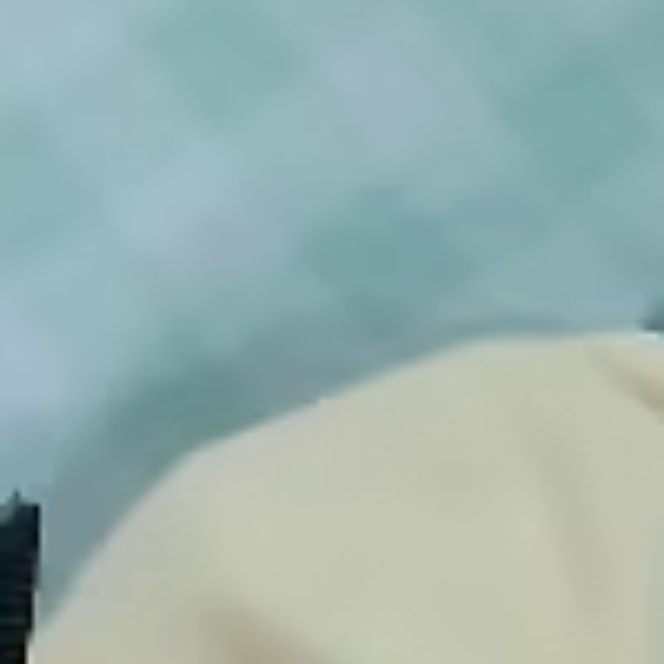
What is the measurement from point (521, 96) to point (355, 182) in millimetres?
59

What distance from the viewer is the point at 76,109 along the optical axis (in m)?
0.467

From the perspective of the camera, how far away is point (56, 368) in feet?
1.487

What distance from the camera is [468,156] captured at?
1.570ft

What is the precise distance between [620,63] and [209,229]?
0.453 ft

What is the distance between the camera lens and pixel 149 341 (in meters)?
0.457

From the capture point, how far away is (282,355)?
46.1cm

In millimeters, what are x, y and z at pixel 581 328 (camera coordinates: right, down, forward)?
(74, -1, 472)

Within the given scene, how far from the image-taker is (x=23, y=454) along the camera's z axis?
0.448m

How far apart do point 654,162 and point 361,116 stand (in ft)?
0.298

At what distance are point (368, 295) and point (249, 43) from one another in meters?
0.084

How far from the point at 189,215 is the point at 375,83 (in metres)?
0.070

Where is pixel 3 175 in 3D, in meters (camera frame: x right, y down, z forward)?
(-0.094, -0.045, 0.461)

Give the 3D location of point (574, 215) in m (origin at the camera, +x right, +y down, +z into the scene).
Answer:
(0.073, -0.035, 0.479)

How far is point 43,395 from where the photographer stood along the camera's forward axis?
451 millimetres

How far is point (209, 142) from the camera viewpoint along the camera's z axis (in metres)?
0.470

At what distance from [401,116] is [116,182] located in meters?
0.087

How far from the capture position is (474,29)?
1.595 feet
